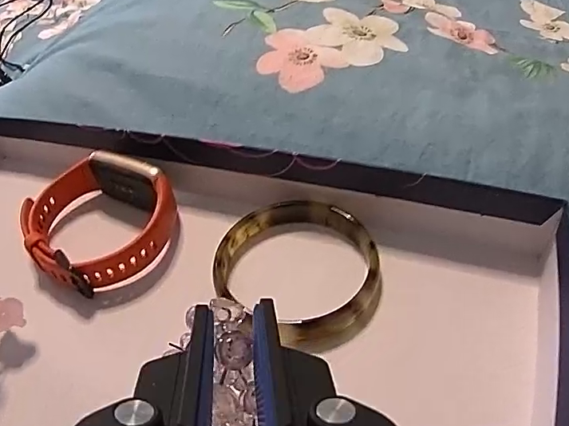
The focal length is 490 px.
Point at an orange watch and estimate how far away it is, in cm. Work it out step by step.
Location: (131, 181)
Edge pixels: (39, 267), (165, 177)
Size in pixels = sqrt((165 - 39)**2 + (267 - 177)**2) = 155 px
True size ~ 6.4 cm
Distance from the camera = focal length * true size / size in pixels = 490 * 6.4 / 155 = 20.2 cm
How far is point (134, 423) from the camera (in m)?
0.075
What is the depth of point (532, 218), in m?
0.156
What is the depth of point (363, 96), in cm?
37.1
